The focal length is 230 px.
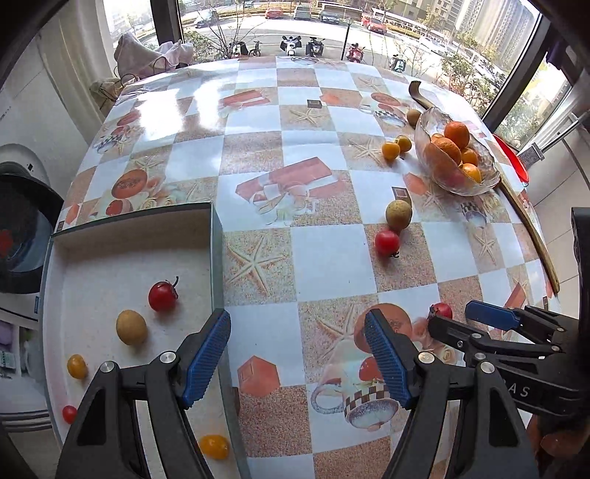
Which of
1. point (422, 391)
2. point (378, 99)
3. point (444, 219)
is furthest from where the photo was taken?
point (378, 99)

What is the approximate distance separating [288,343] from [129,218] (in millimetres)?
168

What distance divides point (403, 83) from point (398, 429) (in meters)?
0.54

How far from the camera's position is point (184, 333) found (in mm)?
152

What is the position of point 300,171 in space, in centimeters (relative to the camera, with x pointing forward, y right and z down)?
(21.8, 0.3, -8.1)

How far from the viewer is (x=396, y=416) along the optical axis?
0.14 metres

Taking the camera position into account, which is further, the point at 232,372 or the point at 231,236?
the point at 231,236

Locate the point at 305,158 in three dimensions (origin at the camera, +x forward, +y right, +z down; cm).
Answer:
(22.5, 0.9, -9.8)

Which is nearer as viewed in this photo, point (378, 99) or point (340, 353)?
point (340, 353)

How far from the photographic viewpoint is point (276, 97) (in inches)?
10.59

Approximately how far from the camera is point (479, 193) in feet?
0.66

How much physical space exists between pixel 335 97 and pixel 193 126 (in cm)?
20.7

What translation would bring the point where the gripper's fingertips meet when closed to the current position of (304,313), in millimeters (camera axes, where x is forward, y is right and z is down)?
(38, 5, 12)

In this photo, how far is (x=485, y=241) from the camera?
20.8cm

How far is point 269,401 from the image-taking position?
142 mm

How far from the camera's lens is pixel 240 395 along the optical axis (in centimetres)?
14.2

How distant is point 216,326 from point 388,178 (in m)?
0.22

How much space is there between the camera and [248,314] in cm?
16.5

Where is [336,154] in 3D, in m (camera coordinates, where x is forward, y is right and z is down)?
(0.231, 0.043, -0.107)

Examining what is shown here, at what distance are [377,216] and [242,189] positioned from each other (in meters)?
0.13

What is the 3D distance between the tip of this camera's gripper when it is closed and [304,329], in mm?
41

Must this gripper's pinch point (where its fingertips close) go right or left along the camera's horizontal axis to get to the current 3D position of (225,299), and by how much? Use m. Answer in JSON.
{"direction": "left", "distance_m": 0.056}

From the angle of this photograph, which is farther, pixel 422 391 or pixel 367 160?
pixel 367 160

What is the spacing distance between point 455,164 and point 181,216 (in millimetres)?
260

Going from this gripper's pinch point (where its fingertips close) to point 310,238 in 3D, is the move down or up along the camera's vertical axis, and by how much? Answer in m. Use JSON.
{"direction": "up", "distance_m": 0.046}

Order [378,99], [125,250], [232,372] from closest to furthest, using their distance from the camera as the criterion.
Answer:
[232,372] < [125,250] < [378,99]

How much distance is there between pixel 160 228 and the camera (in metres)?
0.17
